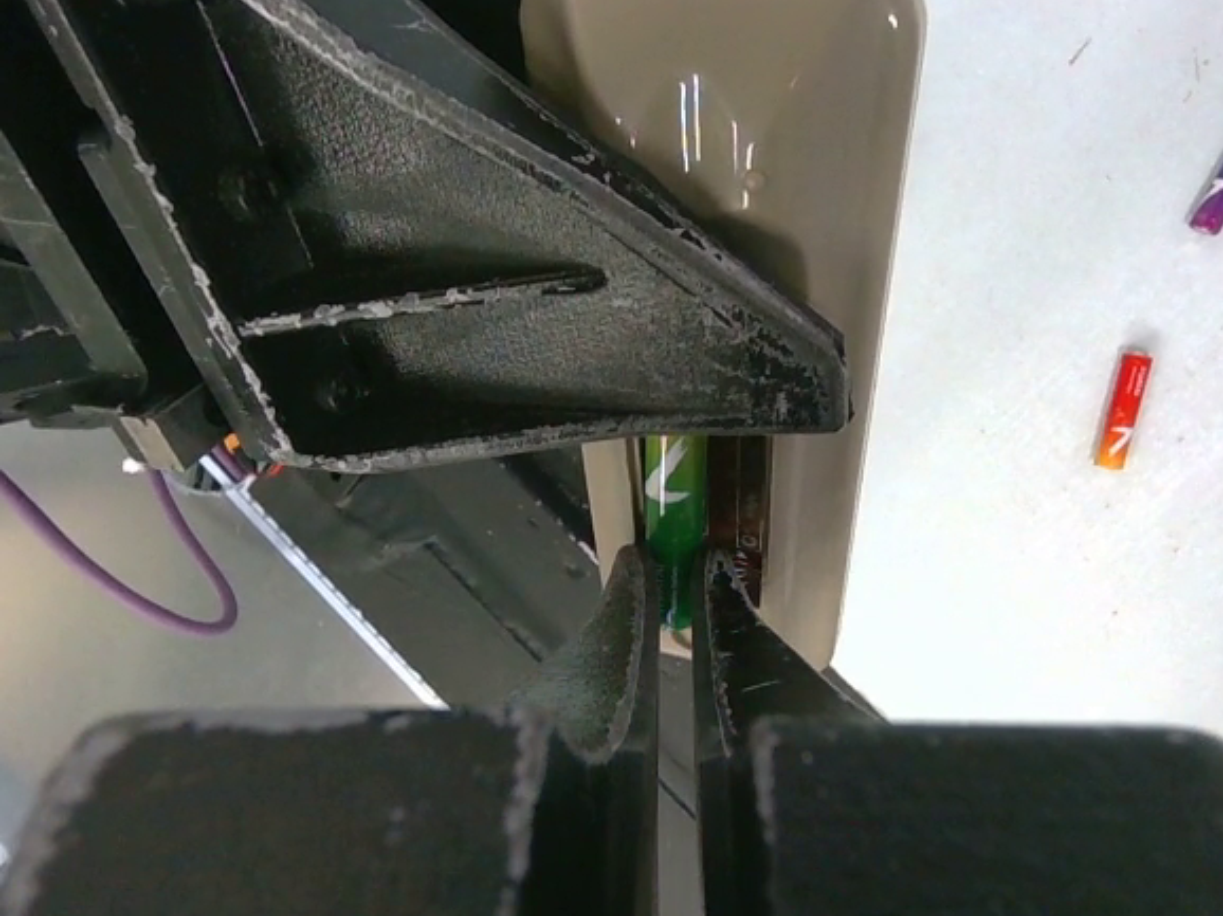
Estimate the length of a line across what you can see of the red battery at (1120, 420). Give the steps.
Actual size ≈ 4.4 cm
Edges: (1108, 469), (1138, 352)
Size in pixels = √((1138 - 1108)² + (469 - 352)²) = 121 px
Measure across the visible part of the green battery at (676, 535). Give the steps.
Actual size ≈ 1.0 cm
Edges: (646, 535), (705, 535)
Size in pixels = 705 - 646 = 59 px
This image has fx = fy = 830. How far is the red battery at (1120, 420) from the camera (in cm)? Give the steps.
Depth = focal length × actual size / size in pixels = 830 × 4.4 / 121 = 30.2 cm
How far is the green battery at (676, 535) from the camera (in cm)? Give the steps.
Depth = focal length × actual size / size in pixels = 830 × 1.0 / 59 = 14.1 cm
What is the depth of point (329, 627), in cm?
43.9
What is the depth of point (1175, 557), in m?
0.315
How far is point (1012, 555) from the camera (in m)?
0.333
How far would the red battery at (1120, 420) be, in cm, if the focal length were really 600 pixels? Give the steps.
Depth = focal length × actual size / size in pixels = 600 × 4.4 / 121 = 21.8 cm
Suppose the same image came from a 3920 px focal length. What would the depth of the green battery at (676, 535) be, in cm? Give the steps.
Depth = focal length × actual size / size in pixels = 3920 × 1.0 / 59 = 66.4 cm
